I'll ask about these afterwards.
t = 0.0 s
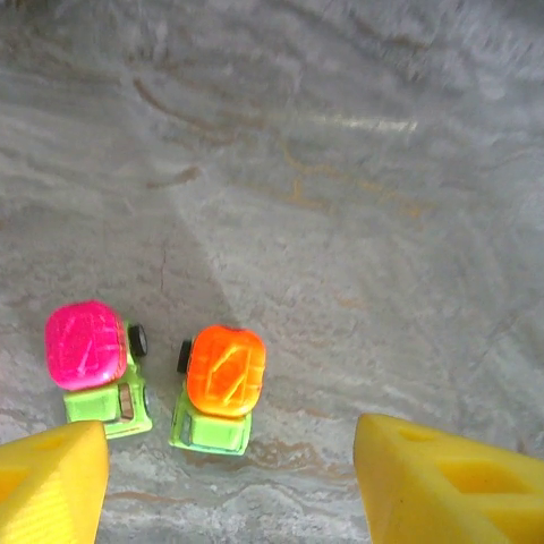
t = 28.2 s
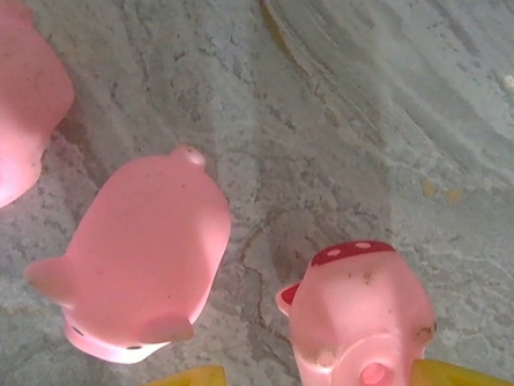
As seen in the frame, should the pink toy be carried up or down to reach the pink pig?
Down.
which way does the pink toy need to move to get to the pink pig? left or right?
Right.
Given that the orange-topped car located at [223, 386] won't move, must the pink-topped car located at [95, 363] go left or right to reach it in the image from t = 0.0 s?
Right.
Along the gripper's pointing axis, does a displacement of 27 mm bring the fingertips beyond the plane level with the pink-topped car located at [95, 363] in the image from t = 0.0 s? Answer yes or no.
No.
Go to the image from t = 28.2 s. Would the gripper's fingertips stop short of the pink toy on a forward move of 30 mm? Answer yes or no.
No.
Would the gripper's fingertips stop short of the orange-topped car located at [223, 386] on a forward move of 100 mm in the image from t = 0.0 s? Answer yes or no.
No.
